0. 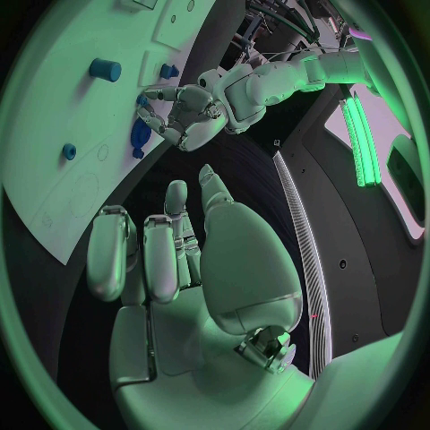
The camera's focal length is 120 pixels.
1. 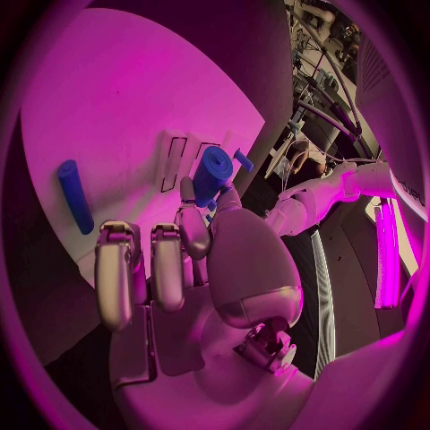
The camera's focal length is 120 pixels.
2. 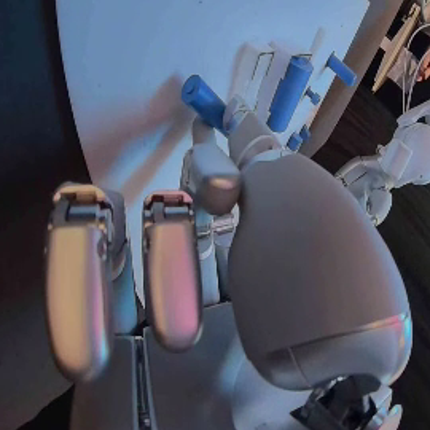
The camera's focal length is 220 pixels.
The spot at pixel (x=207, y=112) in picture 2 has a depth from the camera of 0.12 m.
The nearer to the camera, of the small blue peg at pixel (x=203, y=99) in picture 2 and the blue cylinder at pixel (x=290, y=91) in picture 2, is the small blue peg.
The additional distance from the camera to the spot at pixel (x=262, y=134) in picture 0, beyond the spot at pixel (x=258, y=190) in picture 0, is 0.95 m.
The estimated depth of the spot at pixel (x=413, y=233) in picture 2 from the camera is 1.13 m.
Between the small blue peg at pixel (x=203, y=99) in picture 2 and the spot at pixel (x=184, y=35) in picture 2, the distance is 0.03 m.
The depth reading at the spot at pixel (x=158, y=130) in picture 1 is 0.09 m.
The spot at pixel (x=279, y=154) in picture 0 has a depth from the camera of 2.60 m.
